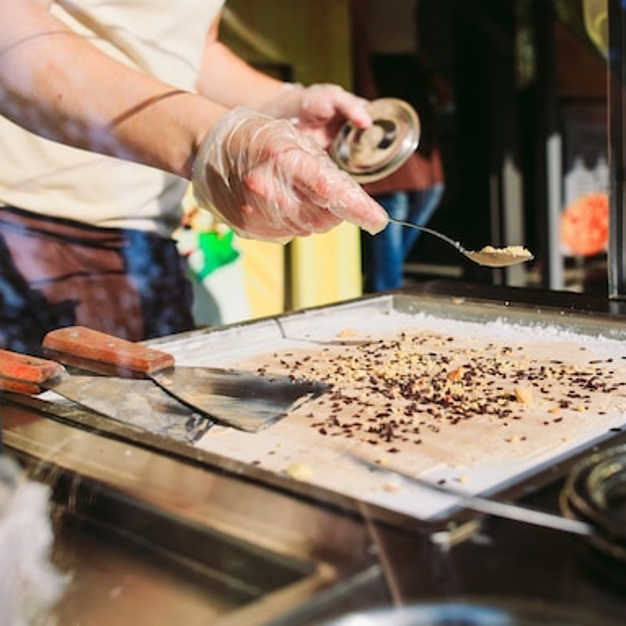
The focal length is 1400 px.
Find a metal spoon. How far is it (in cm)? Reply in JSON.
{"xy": [481, 255], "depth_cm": 120.1}
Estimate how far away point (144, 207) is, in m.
1.394
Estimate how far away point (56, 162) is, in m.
1.307
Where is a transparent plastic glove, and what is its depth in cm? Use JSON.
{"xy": [276, 181], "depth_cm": 106.8}
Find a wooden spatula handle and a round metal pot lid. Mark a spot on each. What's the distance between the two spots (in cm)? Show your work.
Wooden spatula handle: at (105, 349), depth ≈ 105.5 cm
Round metal pot lid: at (377, 141), depth ≈ 131.7 cm
Gap in the image plane ≈ 27.2 cm
Depth gap = 131.7 − 105.5 = 26.2 cm
Straight-line distance = √(gap in the image plane² + depth gap²) = √(27.2² + 26.2²) = 37.8 cm
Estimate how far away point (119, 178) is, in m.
1.355
